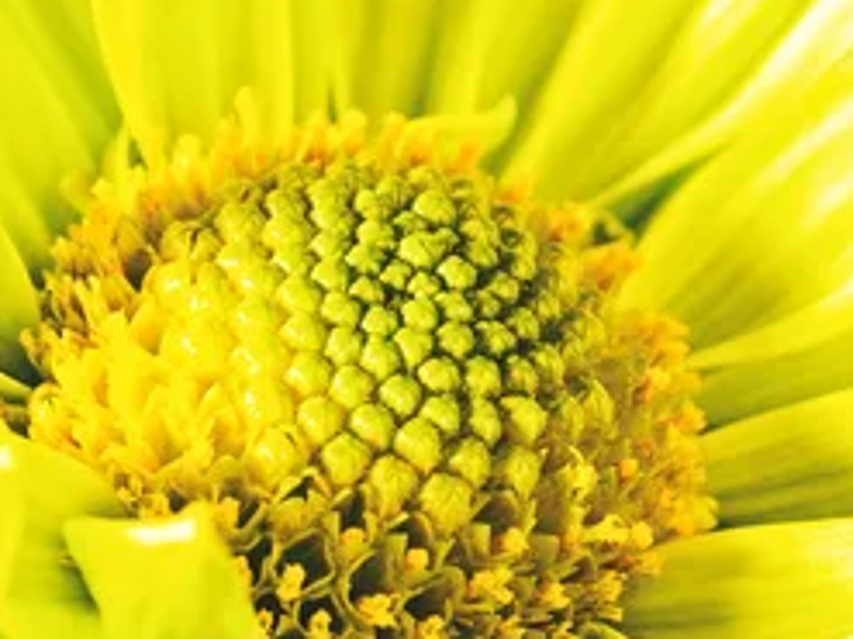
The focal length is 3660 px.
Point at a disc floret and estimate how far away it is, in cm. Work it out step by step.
Position in the image: (378, 392)
Edges: (60, 246), (695, 530)
Span in pixels = √((695 − 60)² + (530 − 246)²) = 696 px
Real span ≈ 2.2 cm
Depth = focal length × real span / span in pixels = 3660 × 2.2 / 696 = 11.6 cm
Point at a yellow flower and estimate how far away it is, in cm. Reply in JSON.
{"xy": [398, 343], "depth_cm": 11.5}
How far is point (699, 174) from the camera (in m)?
0.12
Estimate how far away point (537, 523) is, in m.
0.12
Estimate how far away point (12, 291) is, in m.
0.12
